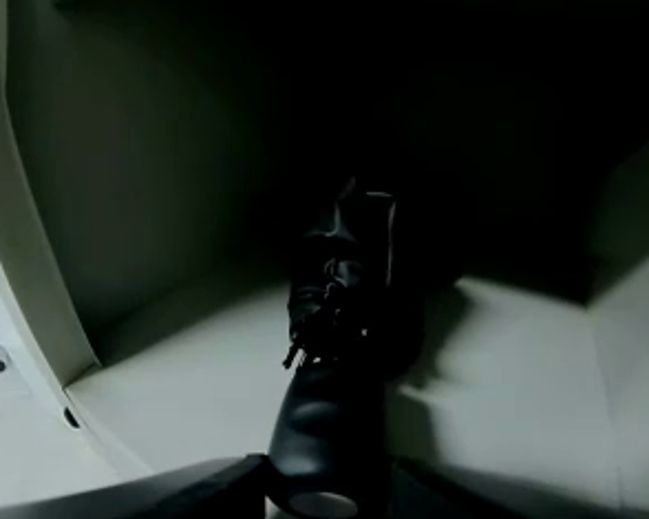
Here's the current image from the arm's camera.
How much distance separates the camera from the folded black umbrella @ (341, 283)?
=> Roughly 12.8 centimeters from the viewpoint.
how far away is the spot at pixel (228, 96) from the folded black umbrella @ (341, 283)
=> ~19.1 centimeters
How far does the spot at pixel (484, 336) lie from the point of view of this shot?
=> It's about 19.5 centimeters away.
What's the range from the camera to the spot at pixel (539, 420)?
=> Depth: 13.3 centimeters.
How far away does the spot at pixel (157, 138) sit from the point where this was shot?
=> 19.7 centimeters from the camera.
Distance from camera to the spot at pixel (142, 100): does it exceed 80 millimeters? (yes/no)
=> Yes.
